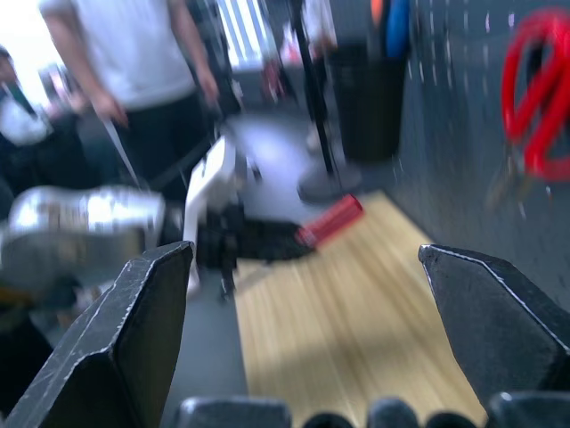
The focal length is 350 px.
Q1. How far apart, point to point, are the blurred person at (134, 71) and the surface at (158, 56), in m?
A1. 0.104 metres

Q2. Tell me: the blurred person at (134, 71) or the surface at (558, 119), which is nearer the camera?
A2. the surface at (558, 119)

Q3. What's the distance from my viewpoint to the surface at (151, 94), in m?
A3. 1.252 metres

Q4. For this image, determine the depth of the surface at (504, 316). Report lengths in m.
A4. 0.069 metres

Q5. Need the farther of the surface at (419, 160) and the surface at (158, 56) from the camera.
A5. the surface at (158, 56)

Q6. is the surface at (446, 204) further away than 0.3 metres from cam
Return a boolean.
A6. true

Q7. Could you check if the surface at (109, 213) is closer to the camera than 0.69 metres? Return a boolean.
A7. true

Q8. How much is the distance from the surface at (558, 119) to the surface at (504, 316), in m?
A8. 0.180 metres

